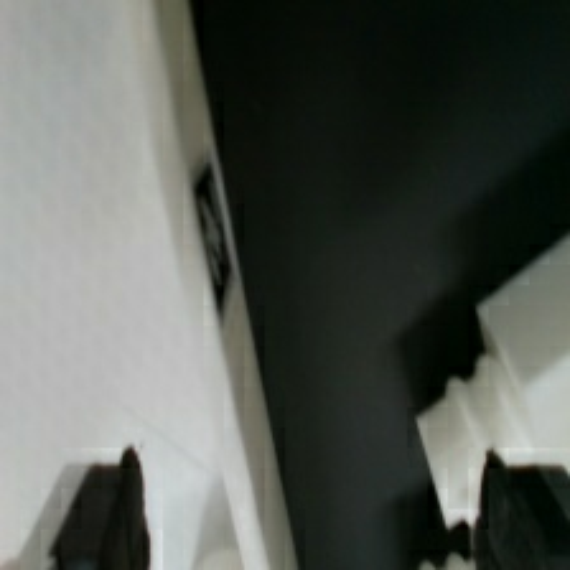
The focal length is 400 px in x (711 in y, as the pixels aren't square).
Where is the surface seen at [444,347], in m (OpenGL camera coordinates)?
(0.051, -0.012, -0.133)

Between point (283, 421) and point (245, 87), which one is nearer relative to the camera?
point (245, 87)

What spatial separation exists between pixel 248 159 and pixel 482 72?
0.069m

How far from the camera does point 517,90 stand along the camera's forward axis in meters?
0.116

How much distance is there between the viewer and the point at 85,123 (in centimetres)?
11.5

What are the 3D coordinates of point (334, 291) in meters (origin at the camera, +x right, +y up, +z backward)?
(0.015, -0.002, -0.129)

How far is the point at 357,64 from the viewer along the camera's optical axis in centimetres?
11.5

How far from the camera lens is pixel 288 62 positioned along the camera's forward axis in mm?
115

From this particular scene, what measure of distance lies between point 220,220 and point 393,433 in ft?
0.238

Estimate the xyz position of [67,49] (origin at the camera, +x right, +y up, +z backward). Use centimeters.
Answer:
(-6.1, 3.6, -11.1)

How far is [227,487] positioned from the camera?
107 mm

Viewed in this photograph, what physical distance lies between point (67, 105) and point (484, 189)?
12.3 centimetres

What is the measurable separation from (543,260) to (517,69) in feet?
0.110

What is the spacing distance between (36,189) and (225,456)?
0.237ft

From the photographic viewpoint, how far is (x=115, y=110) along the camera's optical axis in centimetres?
11.5

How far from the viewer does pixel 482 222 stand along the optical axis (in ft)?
0.407

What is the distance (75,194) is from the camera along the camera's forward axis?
11.9 cm

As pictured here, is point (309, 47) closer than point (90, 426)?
Yes

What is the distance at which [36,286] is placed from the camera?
125 mm

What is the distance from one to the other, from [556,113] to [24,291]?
0.163 m
